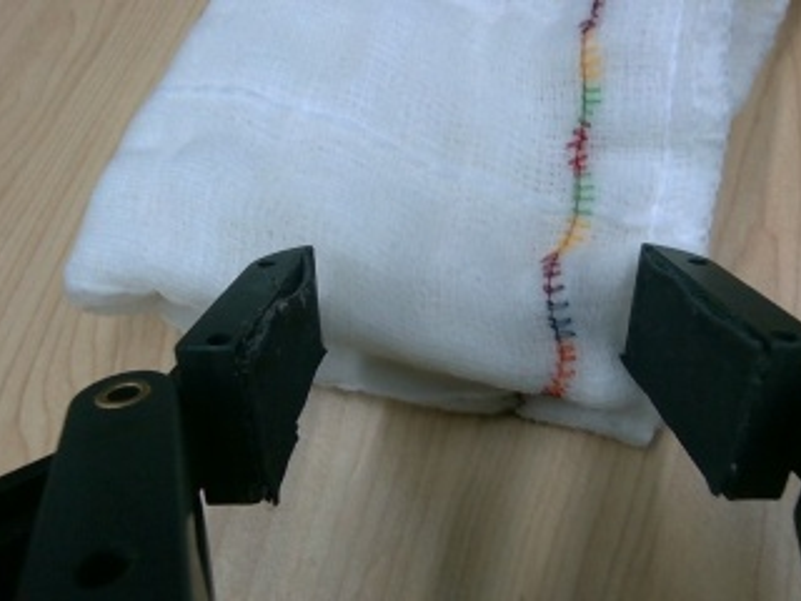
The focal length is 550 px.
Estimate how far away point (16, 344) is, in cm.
14.6
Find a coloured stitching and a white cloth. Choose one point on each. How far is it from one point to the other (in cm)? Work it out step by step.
Coloured stitching: at (579, 221), depth: about 10.5 cm
White cloth: at (464, 141), depth: about 11.3 cm
Difference across the image: about 2.8 cm
Depth difference = 11.3 - 10.5 = 0.8 cm
Straight-line distance = sqrt(difference across the image^2 + depth difference^2) = sqrt(2.8^2 + 0.8^2) = 2.9 cm
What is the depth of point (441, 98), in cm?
11.7
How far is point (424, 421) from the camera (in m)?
0.118
